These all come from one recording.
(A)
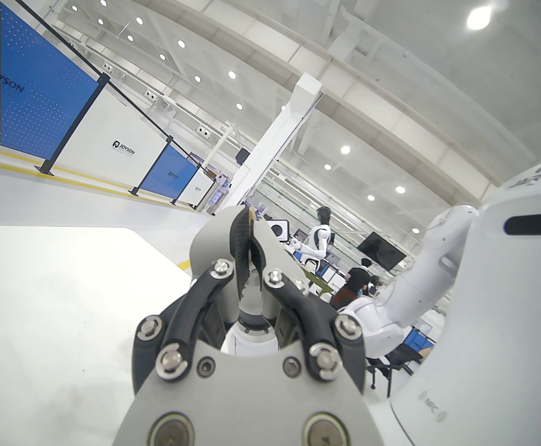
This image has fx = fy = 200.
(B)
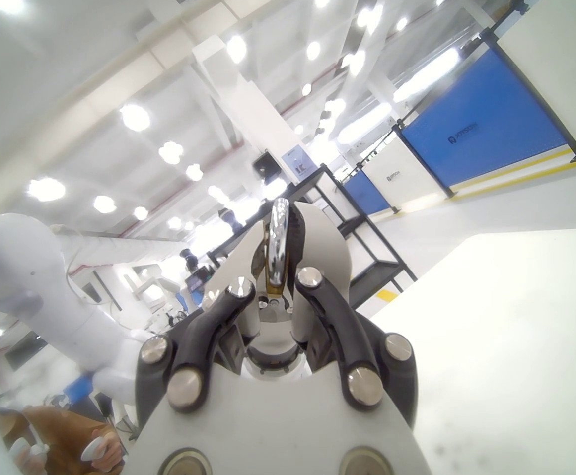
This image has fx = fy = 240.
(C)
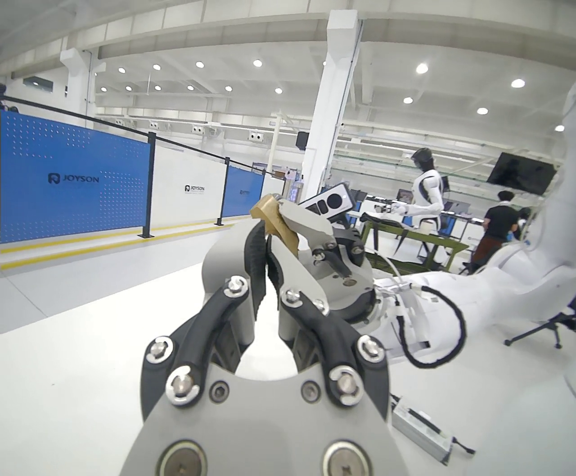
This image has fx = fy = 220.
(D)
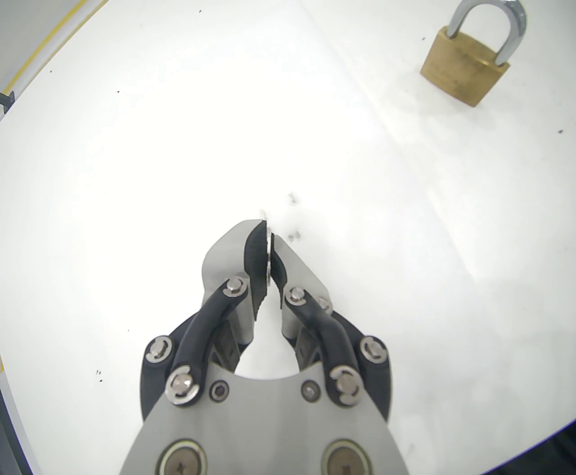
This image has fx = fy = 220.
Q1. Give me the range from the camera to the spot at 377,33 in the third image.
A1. About 10.5 ft.

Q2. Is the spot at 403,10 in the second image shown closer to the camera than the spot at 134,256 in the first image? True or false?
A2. False.

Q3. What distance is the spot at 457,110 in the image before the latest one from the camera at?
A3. About 14.3 ft.

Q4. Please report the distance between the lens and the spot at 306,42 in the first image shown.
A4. About 10.9 ft.

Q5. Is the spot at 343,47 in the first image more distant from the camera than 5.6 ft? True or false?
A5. True.

